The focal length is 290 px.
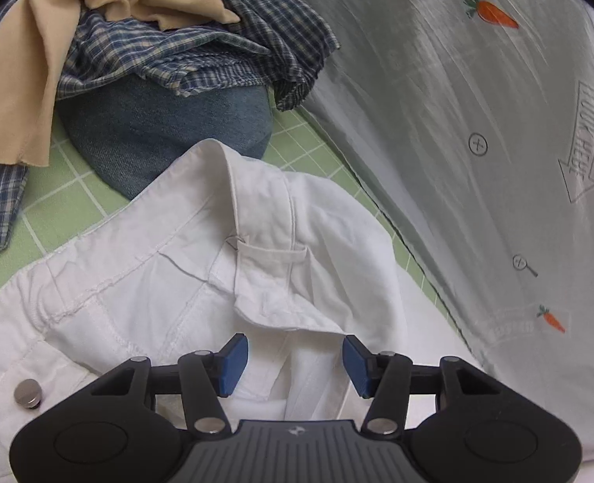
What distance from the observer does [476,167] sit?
32.4 centimetres

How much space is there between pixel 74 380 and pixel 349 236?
169 millimetres

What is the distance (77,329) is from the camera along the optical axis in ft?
0.336

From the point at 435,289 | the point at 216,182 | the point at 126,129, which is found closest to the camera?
the point at 126,129

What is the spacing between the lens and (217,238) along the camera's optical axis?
197mm

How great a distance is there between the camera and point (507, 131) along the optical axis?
0.897ft

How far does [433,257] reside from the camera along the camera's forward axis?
0.398 meters

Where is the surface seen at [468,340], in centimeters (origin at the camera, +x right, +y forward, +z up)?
(29.0, 41.1, -15.8)

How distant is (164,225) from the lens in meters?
0.175

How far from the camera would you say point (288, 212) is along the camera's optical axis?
172mm

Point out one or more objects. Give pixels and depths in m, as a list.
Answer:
- blue denim garment [171,131]: 0.170 m
- blue plaid cloth [171,50]: 0.141 m

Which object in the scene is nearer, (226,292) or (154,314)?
(154,314)

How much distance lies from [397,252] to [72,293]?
35.3cm

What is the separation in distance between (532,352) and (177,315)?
58.4 cm

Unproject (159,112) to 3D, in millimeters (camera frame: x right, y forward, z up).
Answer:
(-85, 156, 83)

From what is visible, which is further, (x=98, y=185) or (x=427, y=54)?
(x=427, y=54)

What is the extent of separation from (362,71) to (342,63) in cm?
3.1

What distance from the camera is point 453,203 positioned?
36.4 cm
